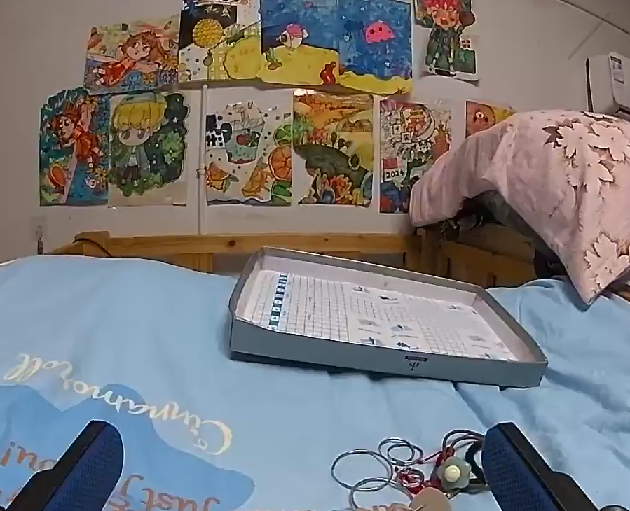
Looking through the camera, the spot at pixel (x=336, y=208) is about 53 in away.
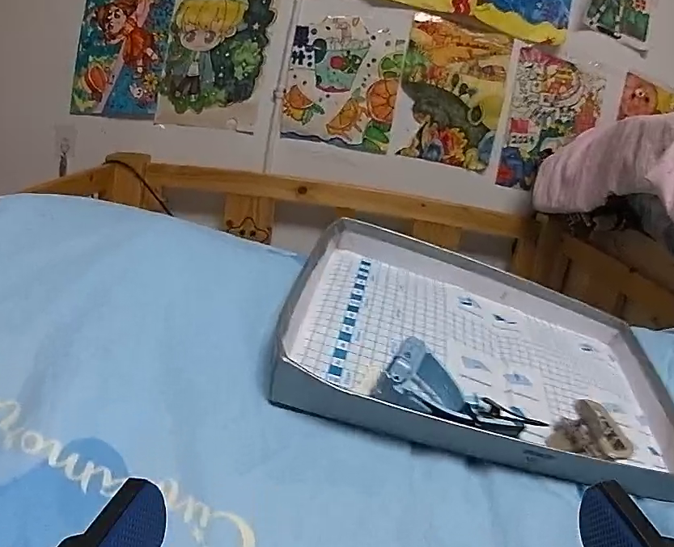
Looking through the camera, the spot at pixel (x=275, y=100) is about 44 in away.
